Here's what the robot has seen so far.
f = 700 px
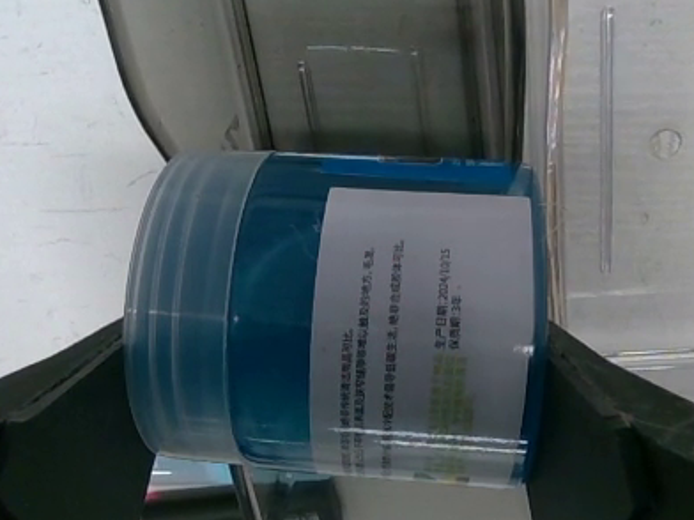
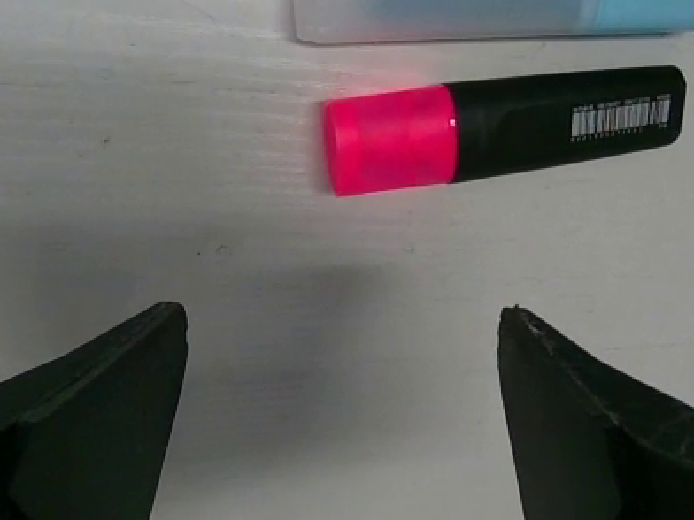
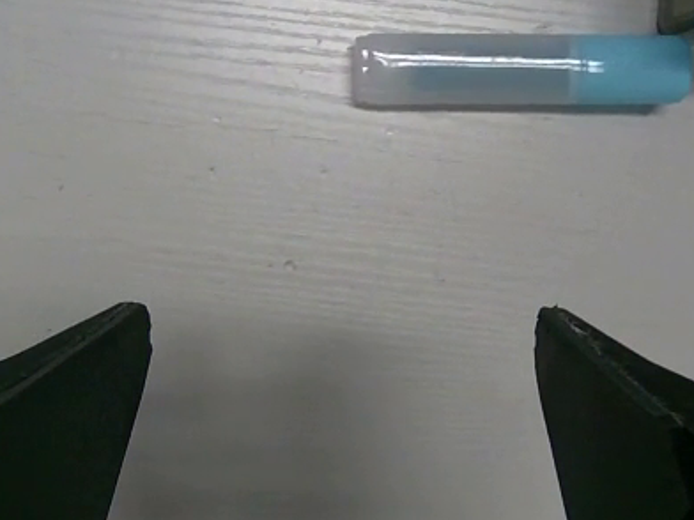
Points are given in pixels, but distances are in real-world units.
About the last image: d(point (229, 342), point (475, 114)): 12cm
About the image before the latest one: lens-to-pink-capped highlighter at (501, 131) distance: 18cm
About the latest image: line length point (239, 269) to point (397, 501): 11cm
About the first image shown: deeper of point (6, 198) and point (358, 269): point (6, 198)
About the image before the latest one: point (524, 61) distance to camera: 19cm
